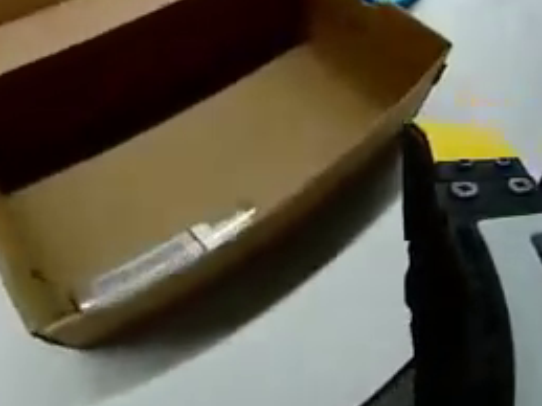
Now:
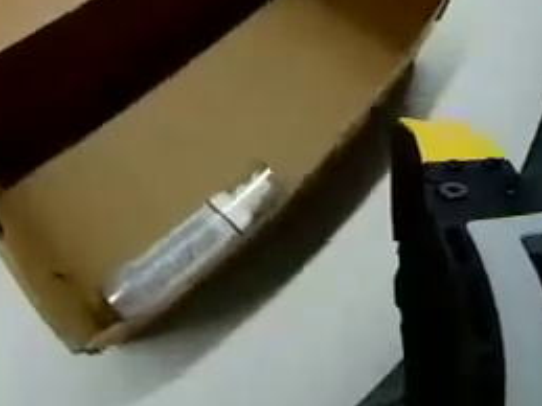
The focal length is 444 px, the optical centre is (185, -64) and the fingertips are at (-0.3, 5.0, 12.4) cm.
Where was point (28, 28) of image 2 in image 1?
[49, 49]
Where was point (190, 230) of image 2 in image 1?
[168, 250]
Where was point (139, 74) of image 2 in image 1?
[146, 108]
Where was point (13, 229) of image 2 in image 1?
[4, 223]
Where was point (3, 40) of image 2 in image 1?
[25, 57]
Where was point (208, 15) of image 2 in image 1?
[218, 63]
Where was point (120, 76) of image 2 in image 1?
[128, 108]
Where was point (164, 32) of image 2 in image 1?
[174, 73]
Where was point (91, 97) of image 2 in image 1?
[98, 123]
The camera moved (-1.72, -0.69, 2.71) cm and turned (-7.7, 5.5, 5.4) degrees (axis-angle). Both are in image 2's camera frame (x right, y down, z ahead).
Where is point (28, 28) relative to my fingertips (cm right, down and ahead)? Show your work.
Match in image 1: (49, 49)
Lens distortion: too large to triangulate
Estimated depth: about 23.9 cm
Right of the camera: about -9.0 cm
Down from the camera: about 5.2 cm
From the fingertips = (right, down, depth) - fingertips = (-9.0, 5.2, 23.9) - (-0.3, 5.0, 12.4) = (-8.7, 0.2, 11.5) cm
Would closing now pinch that exact spot? no
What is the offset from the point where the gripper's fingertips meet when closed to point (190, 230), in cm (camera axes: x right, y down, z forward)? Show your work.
Match in image 1: (168, 250)
Lens distortion: too large to triangulate
Estimated depth: about 19.9 cm
Right of the camera: about 0.3 cm
Down from the camera: about 15.6 cm
From the fingertips = (right, down, depth) - fingertips = (0.3, 15.6, 19.9) - (-0.3, 5.0, 12.4) = (0.6, 10.6, 7.5) cm
Would closing now pinch that exact spot? no
